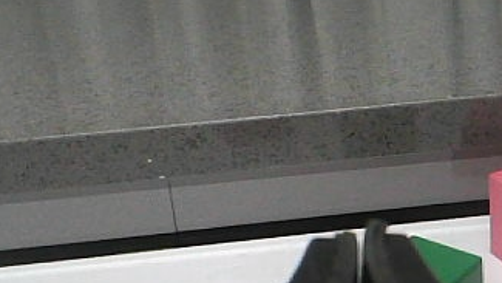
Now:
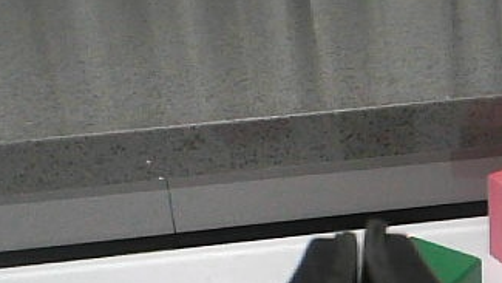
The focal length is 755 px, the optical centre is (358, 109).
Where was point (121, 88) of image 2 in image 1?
[122, 87]
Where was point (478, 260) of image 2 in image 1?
[479, 259]
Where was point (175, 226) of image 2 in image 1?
[176, 225]
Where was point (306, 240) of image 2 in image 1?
[306, 239]
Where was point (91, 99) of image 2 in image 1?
[93, 98]
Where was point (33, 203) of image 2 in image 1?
[34, 201]
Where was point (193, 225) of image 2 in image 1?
[195, 223]
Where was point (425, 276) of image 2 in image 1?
on the gripper
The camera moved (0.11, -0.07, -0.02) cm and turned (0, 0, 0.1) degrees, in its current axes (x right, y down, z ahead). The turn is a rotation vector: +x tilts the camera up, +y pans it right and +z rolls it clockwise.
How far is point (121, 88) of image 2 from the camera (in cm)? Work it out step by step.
Match in image 1: (122, 87)
Lens distortion: small
Corrected for the turn = (122, 87) rotated by (0, 0, -0.1) degrees = (122, 87)
Parallax in x = 122 - 121 = 1 px, too small to triangulate
Depth ≈ 63.0 cm
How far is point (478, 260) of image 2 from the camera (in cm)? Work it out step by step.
Match in image 1: (479, 259)
Lens distortion: small
Corrected for the turn = (479, 259) rotated by (0, 0, -0.1) degrees = (479, 259)
Parallax in x = 479 - 478 = 1 px, too small to triangulate
Depth ≈ 41.9 cm
